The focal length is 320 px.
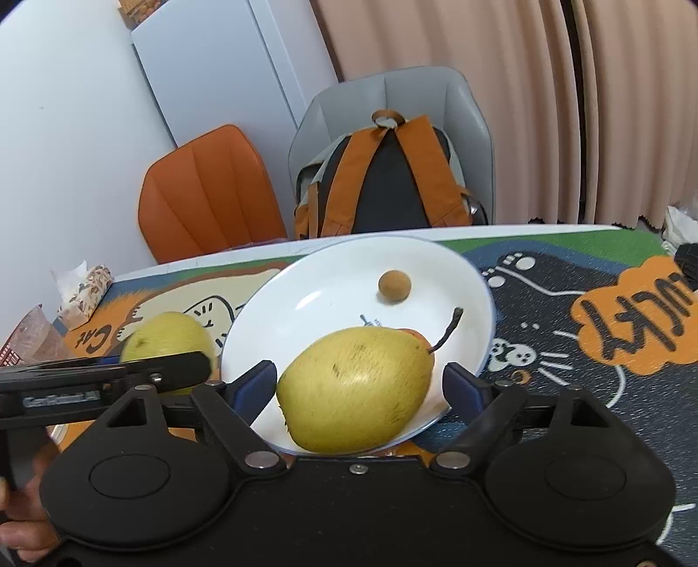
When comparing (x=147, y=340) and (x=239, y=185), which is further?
(x=239, y=185)

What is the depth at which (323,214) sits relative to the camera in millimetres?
615

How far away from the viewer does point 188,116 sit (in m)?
0.906

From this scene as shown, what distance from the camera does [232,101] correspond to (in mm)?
860

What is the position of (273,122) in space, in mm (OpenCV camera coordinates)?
(-264, -515, 897)

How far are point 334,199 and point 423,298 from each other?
39.8cm

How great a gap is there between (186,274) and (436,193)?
0.438 metres

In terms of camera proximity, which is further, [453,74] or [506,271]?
[453,74]

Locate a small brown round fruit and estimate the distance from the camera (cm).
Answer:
(394, 286), 26.9 cm

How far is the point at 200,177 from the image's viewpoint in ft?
3.074

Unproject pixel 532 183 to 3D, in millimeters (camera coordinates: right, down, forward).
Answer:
(795, -473, 1279)

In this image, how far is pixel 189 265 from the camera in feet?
1.613

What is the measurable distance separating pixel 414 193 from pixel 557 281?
353 millimetres

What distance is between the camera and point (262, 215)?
3.137 ft

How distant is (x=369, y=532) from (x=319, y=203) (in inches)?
24.55

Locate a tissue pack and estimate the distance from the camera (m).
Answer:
(85, 290), 0.483 m

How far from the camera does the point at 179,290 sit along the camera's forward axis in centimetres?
43.4

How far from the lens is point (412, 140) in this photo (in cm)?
56.3

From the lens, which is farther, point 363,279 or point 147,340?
point 363,279
